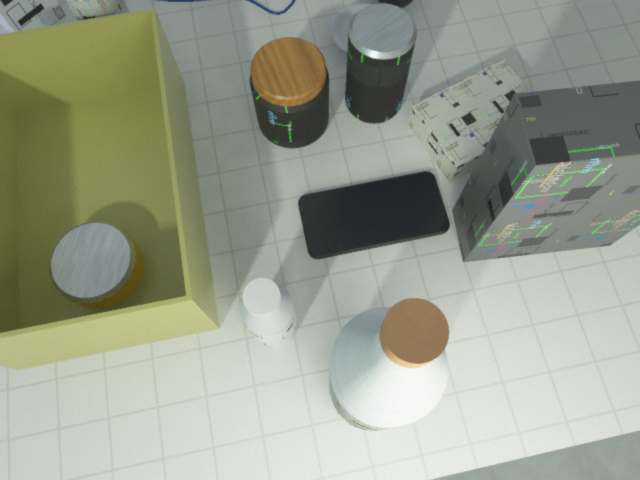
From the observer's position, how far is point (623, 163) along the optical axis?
0.39 m

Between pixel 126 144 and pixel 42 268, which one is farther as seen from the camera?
pixel 126 144

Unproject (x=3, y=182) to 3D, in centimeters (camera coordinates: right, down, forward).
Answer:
(-33.1, -6.0, 57.9)

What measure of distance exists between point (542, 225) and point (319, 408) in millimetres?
266

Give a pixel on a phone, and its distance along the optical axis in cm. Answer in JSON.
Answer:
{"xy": [372, 214], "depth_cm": 58.6}

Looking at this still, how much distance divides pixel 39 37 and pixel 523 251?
52.6 cm

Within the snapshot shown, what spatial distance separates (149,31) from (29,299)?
299 millimetres

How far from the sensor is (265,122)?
0.58 meters

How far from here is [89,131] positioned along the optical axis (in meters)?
0.63

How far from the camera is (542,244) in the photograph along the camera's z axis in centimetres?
54.6

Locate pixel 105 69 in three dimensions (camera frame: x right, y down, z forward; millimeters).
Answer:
(-234, -186, 602)

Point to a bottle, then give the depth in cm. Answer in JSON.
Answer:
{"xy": [389, 365], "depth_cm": 27.5}

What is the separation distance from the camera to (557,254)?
576 mm

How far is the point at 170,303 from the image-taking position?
44.0 centimetres

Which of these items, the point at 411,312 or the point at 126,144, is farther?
the point at 126,144

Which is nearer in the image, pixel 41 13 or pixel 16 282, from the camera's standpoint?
pixel 16 282

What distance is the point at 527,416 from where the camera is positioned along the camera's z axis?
52.2cm

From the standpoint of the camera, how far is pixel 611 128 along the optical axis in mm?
384

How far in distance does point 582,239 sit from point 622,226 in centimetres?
3.8
